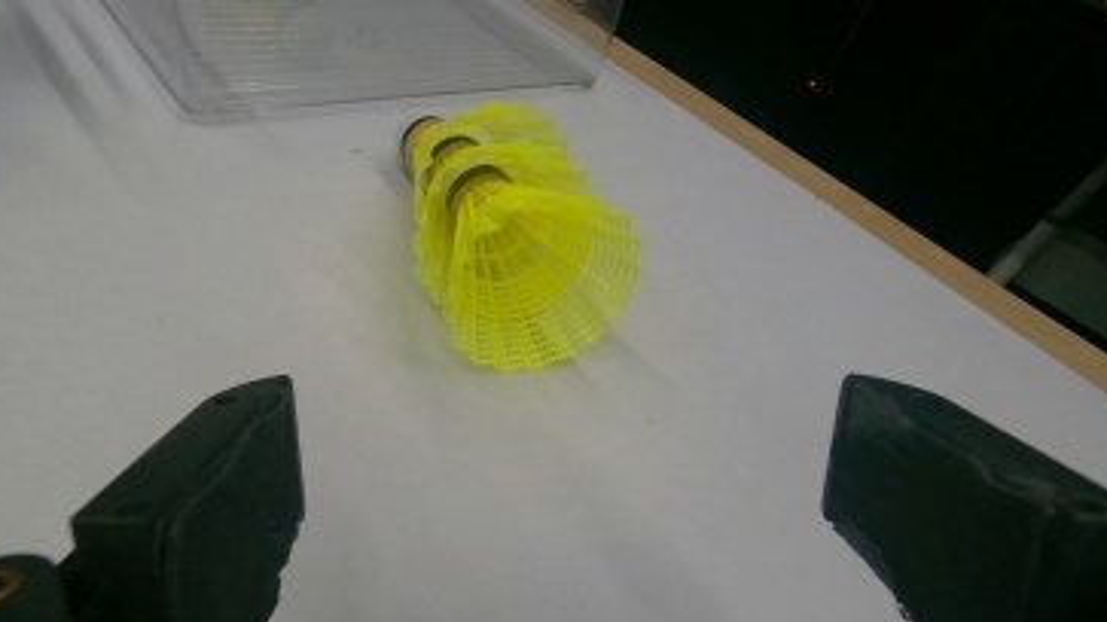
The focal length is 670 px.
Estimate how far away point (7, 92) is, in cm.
26.3
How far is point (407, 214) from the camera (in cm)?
27.4
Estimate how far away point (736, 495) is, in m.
0.212
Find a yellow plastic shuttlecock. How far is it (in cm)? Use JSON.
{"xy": [526, 245], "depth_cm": 22.8}
